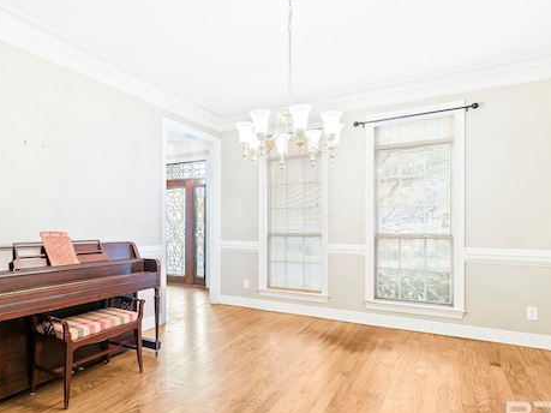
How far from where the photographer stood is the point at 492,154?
3830mm

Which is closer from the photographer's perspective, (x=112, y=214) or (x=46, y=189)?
(x=46, y=189)

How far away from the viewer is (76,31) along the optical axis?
2.78 metres

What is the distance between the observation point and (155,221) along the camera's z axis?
391cm

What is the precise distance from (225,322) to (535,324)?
10.5 ft

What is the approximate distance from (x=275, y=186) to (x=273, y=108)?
3.46 ft

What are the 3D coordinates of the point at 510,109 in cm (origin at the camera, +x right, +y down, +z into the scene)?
(234, -96, 379)

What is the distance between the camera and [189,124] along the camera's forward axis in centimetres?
454

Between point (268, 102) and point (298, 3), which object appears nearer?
point (298, 3)

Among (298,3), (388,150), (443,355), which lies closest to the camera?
(298,3)

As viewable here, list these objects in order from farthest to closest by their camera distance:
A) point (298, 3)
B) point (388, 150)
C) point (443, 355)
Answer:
point (388, 150), point (443, 355), point (298, 3)

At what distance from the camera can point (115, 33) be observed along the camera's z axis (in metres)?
2.82

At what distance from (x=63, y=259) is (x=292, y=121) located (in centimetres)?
199

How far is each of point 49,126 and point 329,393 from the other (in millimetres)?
3104

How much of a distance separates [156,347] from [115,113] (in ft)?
7.74

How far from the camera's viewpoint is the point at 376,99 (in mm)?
4304

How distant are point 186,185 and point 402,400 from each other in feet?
17.0

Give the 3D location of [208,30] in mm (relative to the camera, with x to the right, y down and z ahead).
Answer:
(-564, -1434, 2861)

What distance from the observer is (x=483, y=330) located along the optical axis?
3.78 meters

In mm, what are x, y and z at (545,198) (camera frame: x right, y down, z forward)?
(2590, -63, 3644)

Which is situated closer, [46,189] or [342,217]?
[46,189]

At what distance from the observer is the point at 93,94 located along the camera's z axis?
3.23 metres

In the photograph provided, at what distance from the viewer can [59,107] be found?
2.92m
